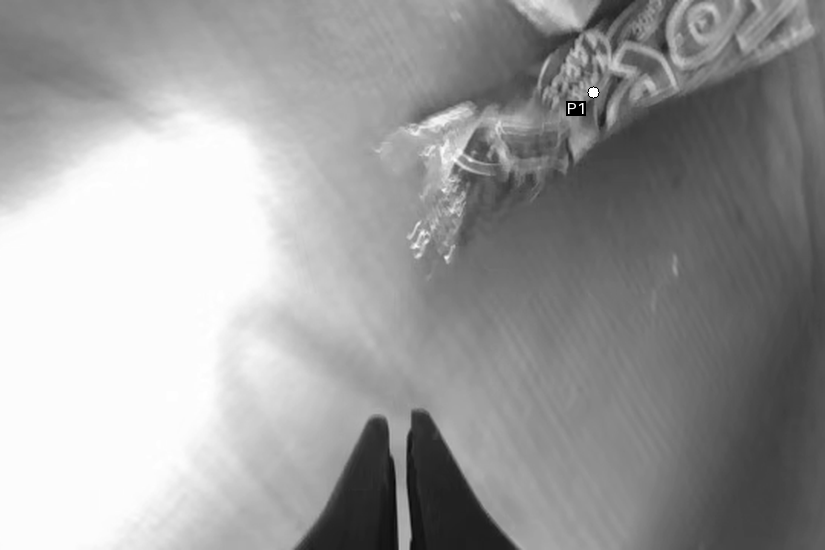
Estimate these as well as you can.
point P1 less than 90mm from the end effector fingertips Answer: no
